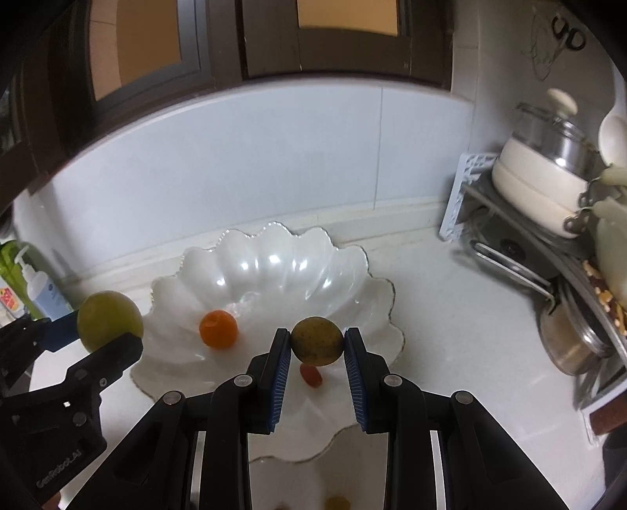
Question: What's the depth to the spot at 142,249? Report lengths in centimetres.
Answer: I'd say 31.9 cm.

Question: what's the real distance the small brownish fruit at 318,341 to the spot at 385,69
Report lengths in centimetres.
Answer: 40.1 cm

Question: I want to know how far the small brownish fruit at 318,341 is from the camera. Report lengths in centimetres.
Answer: 11.3 cm from the camera.

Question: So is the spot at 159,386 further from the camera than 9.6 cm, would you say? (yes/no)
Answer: yes

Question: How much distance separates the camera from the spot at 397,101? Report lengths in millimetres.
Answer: It's 261 mm away.

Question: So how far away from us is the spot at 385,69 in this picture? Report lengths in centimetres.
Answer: Roughly 27.4 cm from the viewpoint.

